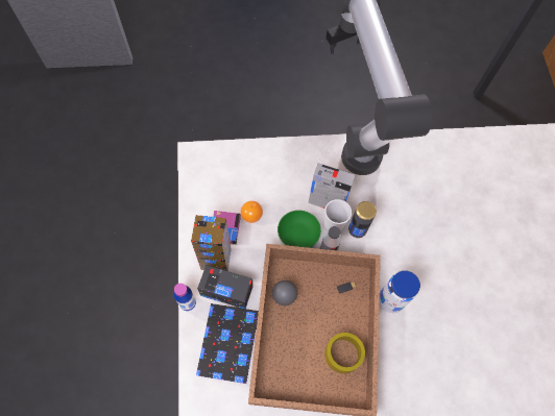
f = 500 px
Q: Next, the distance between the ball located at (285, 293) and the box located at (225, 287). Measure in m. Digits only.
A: 0.15
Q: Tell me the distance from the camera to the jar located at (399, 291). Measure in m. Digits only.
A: 1.18
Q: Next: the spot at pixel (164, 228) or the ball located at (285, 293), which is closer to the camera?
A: ball located at (285, 293)
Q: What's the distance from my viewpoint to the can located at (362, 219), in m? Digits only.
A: 1.29
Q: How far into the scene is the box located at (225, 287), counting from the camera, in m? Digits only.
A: 1.25
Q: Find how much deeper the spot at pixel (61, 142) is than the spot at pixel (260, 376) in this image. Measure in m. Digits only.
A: 1.06
